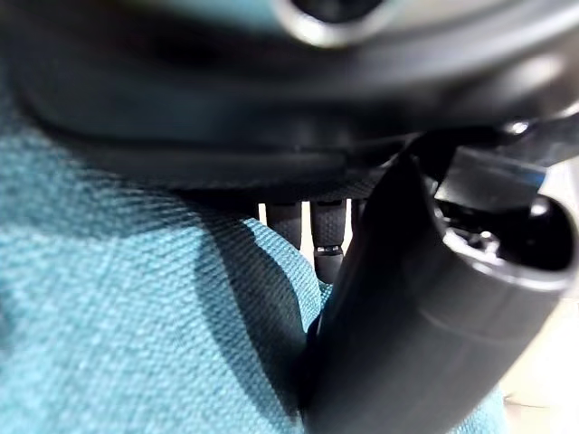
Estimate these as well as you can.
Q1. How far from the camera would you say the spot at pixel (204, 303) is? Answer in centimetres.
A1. 6.9 centimetres

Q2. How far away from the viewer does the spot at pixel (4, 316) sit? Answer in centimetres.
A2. 3.9 centimetres

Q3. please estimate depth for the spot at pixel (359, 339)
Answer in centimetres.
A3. 6.9 centimetres

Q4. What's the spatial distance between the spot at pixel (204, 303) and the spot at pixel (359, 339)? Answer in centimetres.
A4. 4.0 centimetres

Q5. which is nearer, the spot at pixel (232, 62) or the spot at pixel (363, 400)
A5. the spot at pixel (232, 62)

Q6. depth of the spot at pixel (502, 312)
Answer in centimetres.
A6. 5.2 centimetres

